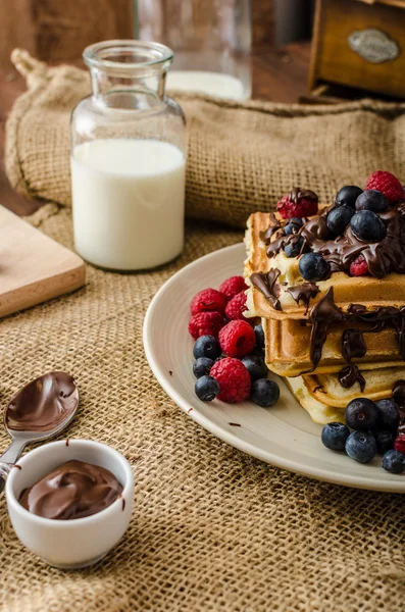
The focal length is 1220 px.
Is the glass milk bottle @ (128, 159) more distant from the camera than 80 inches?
No.
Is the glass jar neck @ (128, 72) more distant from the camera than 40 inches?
No.
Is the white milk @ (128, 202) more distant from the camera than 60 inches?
No.
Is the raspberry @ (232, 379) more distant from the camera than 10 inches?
Yes.
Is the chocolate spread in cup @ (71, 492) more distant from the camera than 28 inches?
No.
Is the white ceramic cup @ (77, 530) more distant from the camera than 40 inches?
No.
